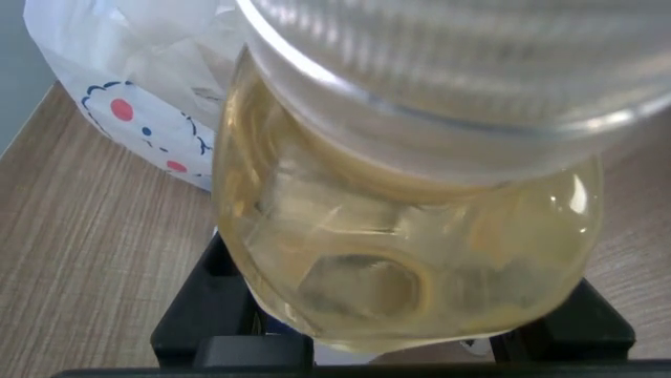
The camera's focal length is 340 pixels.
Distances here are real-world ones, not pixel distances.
**Calculate the distance from the spot at (99, 103) to the spot at (160, 215). Tell me briefly.**
Best guess: 81 millimeters.

**The spot at (122, 48) or the spot at (133, 119): which one is nearer the camera? Tell me briefly.**
That would be the spot at (133, 119).

**Give me the range from the camera to the spot at (156, 129). Tell me briefly.**
It's roughly 223 millimeters from the lens.

**quick q: the spot at (160, 215) under 120 millimeters from the cam?**
No.

**In the actual world, the spot at (196, 222) is how far from the spot at (122, 48)? Tell me briefly.**
roughly 151 millimeters

**At what distance from the camera does the spot at (196, 222) appear? Tell me briefly.**
253 millimeters.

**Range to the spot at (198, 49)? Tell me briefly.**
The camera is 330 millimeters from the spot at (198, 49).

